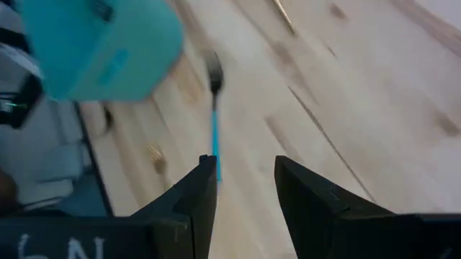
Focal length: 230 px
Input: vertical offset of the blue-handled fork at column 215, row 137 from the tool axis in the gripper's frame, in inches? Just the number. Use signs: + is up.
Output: -2.5
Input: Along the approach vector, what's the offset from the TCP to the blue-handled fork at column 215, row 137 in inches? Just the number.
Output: 7.3
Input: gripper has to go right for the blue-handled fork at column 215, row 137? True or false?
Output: False.
